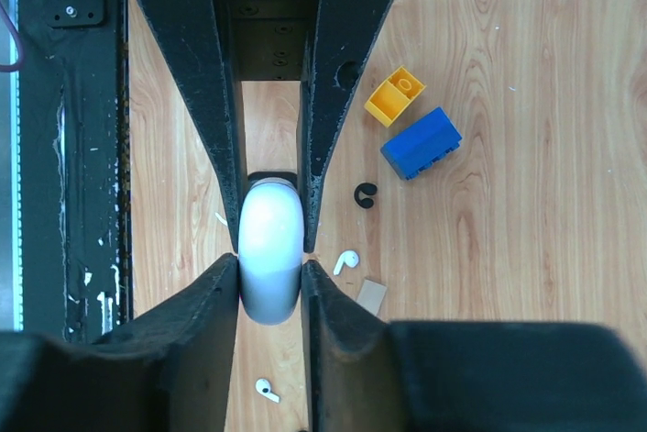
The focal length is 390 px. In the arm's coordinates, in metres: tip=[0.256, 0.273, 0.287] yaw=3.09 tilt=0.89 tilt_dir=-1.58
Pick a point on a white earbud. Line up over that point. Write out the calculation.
White earbud: at (349, 257)
Spot straight below the gripper: (269, 265)
Offset right in the image ≈ 0.057 m
Offset up in the image ≈ -0.020 m, after correcting for the viewing angle (in raw pixels, the point is above the landing spot)
Image right, in the arm's axes = (cos(yaw), sin(yaw)) = (cos(3.09), sin(3.09)) = (-0.999, 0.052)
Image up, in the arm's axes = (-sin(yaw), cos(yaw)) = (-0.052, -0.999)
Move = offset right × image right + offset up × image up = 0.057 × (-0.999, 0.052) + (-0.020) × (-0.052, -0.999) = (-0.056, 0.023) m
New position = tip + move = (0.256, 0.273) + (-0.056, 0.023) = (0.200, 0.296) m
Length of the move = √((-0.056)² + 0.023²) = 0.061 m
Already lined up (within 0.02 m)? 0.061 ≥ 0.02, so no
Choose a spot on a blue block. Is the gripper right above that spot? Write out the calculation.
Blue block: at (430, 138)
Spot straight below the gripper: (269, 265)
Offset right in the image ≈ 0.132 m
Offset up in the image ≈ 0.097 m
Image right, in the arm's axes = (cos(yaw), sin(yaw)) = (cos(3.09), sin(3.09)) = (-0.999, 0.052)
Image up, in the arm's axes = (-sin(yaw), cos(yaw)) = (-0.052, -0.999)
Move = offset right × image right + offset up × image up = 0.132 × (-0.999, 0.052) + 0.097 × (-0.052, -0.999) = (-0.137, -0.090) m
New position = tip + move = (0.256, 0.273) + (-0.137, -0.090) = (0.119, 0.183) m
Length of the move = √((-0.137)² + (-0.090)²) = 0.164 m
Lined up (within 0.02 m)? 0.164 ≥ 0.02, so no
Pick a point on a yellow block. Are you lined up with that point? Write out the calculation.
Yellow block: at (398, 91)
Spot straight below the gripper: (269, 265)
Offset right in the image ≈ 0.097 m
Offset up in the image ≈ 0.136 m
Image right, in the arm's axes = (cos(yaw), sin(yaw)) = (cos(3.09), sin(3.09)) = (-0.999, 0.052)
Image up, in the arm's axes = (-sin(yaw), cos(yaw)) = (-0.052, -0.999)
Move = offset right × image right + offset up × image up = 0.097 × (-0.999, 0.052) + 0.136 × (-0.052, -0.999) = (-0.104, -0.131) m
New position = tip + move = (0.256, 0.273) + (-0.104, -0.131) = (0.152, 0.142) m
Length of the move = √((-0.104)² + (-0.131)²) = 0.167 m
Lined up (within 0.02 m)? 0.167 ≥ 0.02, so no
